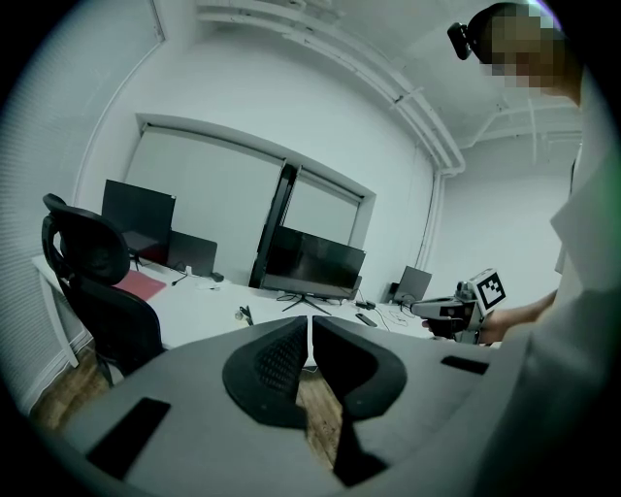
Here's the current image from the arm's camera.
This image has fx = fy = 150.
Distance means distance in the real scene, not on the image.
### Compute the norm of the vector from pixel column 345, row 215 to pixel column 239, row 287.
1.12 m

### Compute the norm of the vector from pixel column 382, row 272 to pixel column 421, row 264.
0.74 m

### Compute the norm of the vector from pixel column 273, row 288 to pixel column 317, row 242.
0.37 m

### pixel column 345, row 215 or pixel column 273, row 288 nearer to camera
pixel column 273, row 288

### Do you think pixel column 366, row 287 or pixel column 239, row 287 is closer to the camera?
pixel column 239, row 287

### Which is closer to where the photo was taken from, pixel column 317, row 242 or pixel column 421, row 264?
pixel column 317, row 242

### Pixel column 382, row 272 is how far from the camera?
1.45 m

